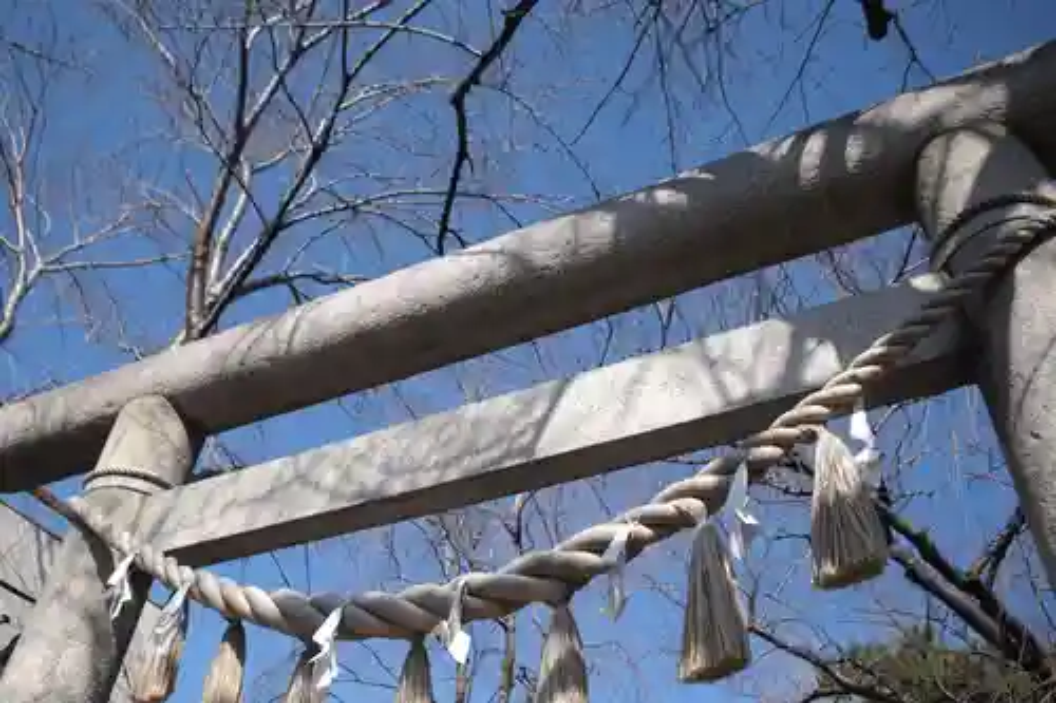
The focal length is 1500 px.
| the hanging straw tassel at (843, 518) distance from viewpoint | 3.76m |
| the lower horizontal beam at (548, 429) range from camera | 4.72m |
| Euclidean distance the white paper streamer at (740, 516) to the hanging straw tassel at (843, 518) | 0.26m |
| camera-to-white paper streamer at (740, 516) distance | 3.85m |
